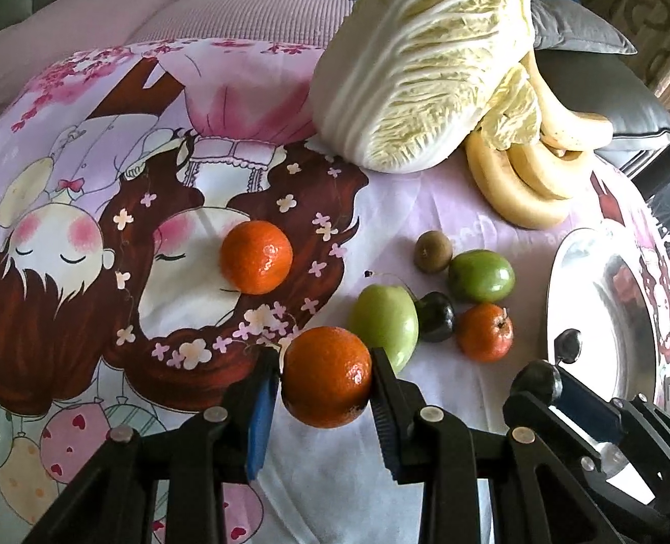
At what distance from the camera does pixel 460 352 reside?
0.612 feet

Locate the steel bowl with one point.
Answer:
(626, 309)

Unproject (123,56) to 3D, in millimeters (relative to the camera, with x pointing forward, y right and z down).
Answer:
(237, -243, -256)

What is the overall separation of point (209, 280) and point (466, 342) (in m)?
0.159

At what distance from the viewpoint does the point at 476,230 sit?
22.5 cm

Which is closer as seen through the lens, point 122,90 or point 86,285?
point 86,285

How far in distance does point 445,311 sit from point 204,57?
33.2cm

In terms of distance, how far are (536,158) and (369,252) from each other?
15.5 centimetres

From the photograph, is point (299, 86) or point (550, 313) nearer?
point (550, 313)

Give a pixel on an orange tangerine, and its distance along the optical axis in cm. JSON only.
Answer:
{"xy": [326, 376], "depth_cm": 9.8}

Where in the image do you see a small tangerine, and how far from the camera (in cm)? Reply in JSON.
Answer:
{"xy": [484, 332], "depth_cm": 17.0}

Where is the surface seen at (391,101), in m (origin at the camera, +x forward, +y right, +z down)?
(0.153, 0.032, -0.094)

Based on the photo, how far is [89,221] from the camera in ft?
0.520

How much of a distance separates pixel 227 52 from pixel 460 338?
1.139 ft

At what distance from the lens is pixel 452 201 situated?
9.02 inches

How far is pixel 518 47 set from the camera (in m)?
0.116

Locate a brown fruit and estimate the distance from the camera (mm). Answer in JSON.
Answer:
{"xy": [433, 251], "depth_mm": 191}

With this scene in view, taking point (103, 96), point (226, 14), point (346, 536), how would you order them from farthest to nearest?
point (226, 14), point (103, 96), point (346, 536)

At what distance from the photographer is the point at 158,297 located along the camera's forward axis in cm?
16.2

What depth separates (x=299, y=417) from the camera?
0.341 feet

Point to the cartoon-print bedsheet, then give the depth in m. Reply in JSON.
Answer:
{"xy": [66, 233], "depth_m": 0.150}

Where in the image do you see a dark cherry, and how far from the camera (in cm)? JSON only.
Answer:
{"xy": [438, 316], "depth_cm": 17.5}

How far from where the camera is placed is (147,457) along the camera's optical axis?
0.203 feet
